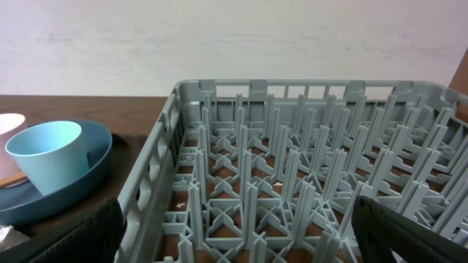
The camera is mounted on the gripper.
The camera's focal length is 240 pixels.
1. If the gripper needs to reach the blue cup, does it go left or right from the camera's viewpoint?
left
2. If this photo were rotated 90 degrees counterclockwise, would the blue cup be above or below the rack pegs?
below
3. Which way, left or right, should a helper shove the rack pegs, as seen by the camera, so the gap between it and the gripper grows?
right
